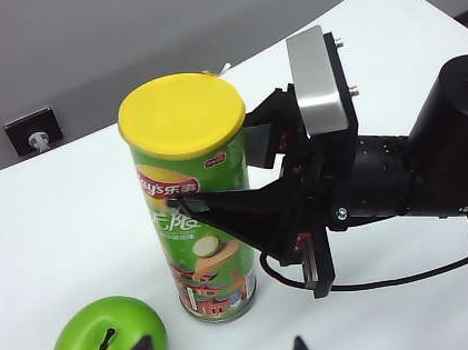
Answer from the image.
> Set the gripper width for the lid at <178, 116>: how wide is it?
7.0 cm
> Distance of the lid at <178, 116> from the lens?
28.5 cm
